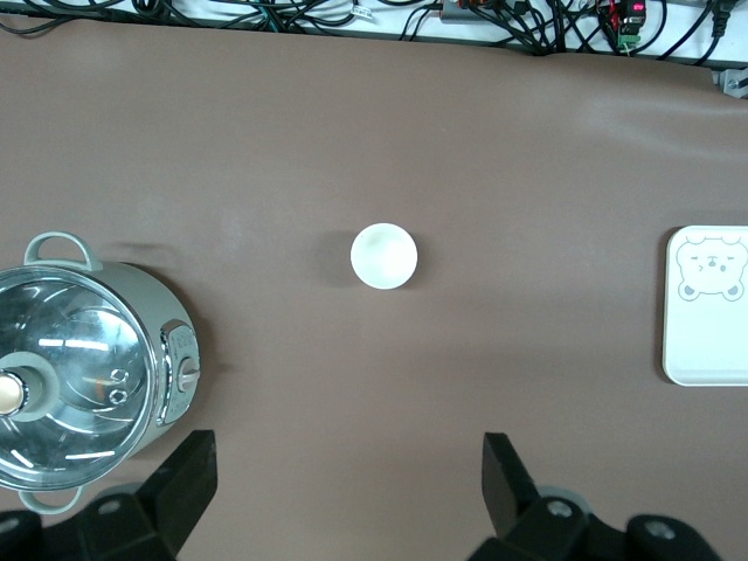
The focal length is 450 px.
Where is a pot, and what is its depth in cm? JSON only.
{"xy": [83, 374], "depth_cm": 53.3}
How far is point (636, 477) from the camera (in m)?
0.629
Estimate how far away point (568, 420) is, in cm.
62.4
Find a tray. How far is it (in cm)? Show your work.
Pixel: (706, 351)
Edges: (704, 226), (704, 386)
Size in the image = 386 − 226 = 160 px
Real size ≈ 22.2 cm
Distance = focal length × real size ÷ size in the image = 450 × 22.2 ÷ 160 = 62.4 cm
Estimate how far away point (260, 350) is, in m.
0.608
